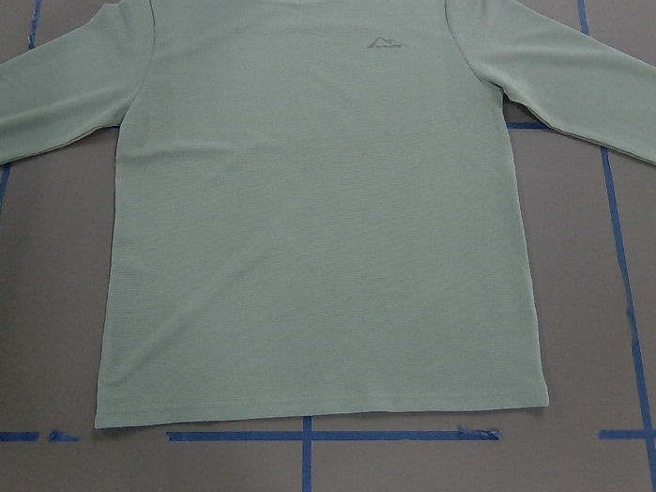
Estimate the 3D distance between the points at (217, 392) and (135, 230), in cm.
23.1
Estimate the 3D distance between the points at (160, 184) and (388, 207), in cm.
30.1
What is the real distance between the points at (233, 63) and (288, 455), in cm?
52.7
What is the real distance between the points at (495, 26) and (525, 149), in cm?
19.3
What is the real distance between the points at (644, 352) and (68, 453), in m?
0.686
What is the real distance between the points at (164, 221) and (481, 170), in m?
0.424
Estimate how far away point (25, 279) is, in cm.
82.1
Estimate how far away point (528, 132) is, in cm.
89.7
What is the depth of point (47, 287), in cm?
81.7
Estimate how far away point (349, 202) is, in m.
0.860
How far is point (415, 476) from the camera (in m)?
0.741
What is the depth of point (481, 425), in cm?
76.4
